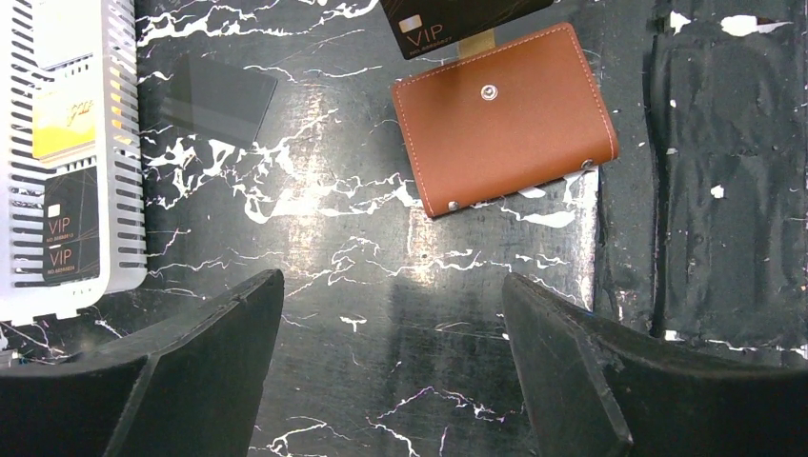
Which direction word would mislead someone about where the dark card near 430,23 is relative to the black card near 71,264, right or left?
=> left
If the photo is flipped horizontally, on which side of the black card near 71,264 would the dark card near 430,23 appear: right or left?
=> left
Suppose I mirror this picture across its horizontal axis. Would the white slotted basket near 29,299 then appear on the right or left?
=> left
